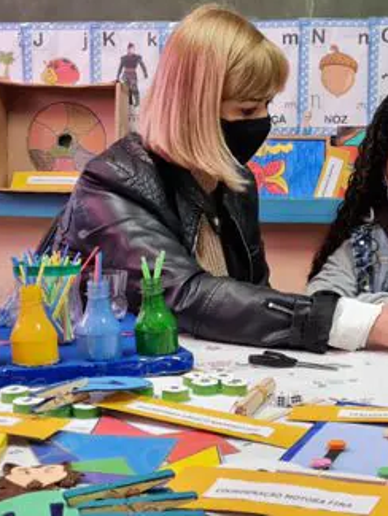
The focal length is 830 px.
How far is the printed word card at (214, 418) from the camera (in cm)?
83.9
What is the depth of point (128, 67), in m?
2.531
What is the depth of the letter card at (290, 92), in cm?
246.1
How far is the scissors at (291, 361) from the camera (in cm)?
113.5
